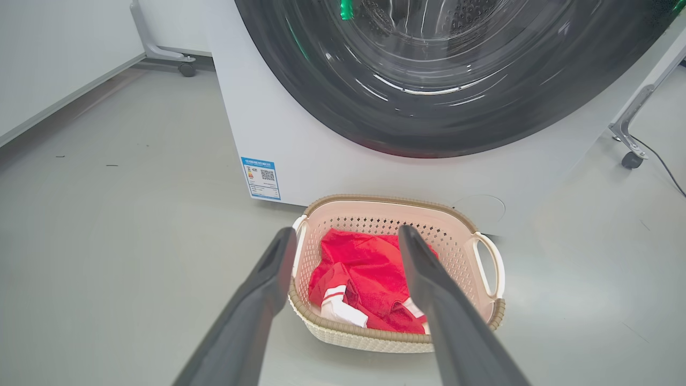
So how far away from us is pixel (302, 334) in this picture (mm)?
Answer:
The depth is 401 millimeters.
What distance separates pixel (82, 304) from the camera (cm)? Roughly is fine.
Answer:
It's roughly 35 centimeters from the lens.
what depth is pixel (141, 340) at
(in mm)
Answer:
Close to 340 millimeters.
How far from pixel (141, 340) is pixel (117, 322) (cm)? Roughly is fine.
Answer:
Close to 4 centimeters.
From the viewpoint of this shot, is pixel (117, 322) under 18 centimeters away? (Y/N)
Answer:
N
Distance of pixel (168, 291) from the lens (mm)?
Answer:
About 388 millimeters from the camera.
